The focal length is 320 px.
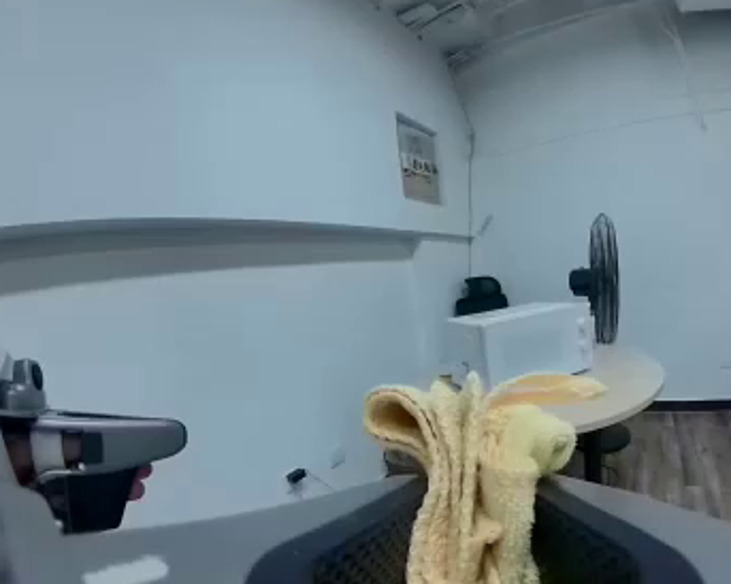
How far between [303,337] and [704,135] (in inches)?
105.83

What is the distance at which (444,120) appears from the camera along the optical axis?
2235 mm

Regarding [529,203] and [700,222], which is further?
[529,203]

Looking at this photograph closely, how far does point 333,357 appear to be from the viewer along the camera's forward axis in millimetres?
1614

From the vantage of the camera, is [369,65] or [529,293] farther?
[529,293]

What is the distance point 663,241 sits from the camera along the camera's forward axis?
57.84 inches

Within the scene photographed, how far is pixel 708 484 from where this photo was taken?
0.77 metres

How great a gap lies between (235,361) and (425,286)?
1196 millimetres

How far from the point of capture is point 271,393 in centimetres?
138.4

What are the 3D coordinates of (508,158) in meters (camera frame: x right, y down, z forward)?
(1.032, -1.061, 2.224)

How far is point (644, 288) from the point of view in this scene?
62.38 inches

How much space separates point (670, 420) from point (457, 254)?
1.97 metres

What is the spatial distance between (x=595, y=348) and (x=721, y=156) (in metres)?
1.64

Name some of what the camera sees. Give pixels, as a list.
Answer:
- cloth [472, 525]

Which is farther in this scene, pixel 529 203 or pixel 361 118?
pixel 529 203

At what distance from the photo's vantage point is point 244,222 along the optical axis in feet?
4.30

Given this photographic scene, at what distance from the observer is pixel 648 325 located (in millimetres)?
1574

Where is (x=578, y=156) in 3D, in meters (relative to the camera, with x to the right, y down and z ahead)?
(1.417, -1.012, 1.839)
